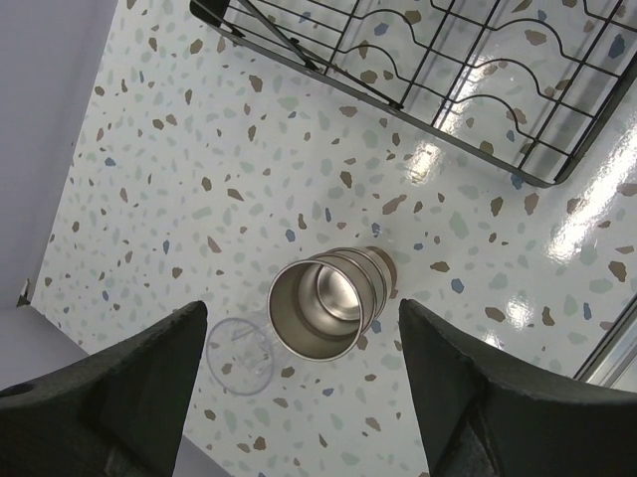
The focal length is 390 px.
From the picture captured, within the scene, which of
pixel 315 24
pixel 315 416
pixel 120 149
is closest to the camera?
pixel 315 24

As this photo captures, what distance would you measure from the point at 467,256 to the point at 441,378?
319 millimetres

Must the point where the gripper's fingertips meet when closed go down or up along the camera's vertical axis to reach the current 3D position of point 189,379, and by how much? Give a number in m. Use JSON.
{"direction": "down", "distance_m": 0.021}

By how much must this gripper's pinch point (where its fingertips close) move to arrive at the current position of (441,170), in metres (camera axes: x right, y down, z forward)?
(0.128, -0.098, 0.249)

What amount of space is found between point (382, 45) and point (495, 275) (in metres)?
0.27

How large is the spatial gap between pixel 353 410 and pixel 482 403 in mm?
416

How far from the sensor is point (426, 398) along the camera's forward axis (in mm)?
112

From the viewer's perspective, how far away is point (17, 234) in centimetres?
60.5

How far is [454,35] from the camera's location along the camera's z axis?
0.38 m

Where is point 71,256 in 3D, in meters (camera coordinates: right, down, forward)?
(-0.398, 0.024, 0.602)

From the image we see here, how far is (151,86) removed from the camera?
0.52 m

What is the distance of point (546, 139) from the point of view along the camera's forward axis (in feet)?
1.18

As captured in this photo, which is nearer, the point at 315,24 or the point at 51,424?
the point at 51,424

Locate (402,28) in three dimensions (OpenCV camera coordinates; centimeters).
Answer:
(8.0, -22.1, 39.8)

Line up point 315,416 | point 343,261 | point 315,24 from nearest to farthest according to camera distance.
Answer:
point 343,261 → point 315,24 → point 315,416

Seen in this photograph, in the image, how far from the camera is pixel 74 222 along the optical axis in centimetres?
59.3

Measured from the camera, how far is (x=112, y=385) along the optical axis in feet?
0.26

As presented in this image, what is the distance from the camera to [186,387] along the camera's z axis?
124 mm

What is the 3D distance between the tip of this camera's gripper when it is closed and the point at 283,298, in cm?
17.1

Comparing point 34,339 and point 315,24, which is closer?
point 315,24

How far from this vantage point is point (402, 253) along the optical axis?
419 millimetres

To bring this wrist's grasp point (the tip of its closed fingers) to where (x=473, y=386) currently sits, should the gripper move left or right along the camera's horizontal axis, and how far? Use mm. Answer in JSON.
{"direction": "right", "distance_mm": 39}

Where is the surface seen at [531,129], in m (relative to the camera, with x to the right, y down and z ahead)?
(0.196, -0.106, 0.364)

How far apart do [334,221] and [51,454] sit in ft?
1.28

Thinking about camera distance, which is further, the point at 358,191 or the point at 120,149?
the point at 120,149

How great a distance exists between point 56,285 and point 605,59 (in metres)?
0.77

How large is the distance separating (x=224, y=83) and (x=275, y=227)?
0.19m
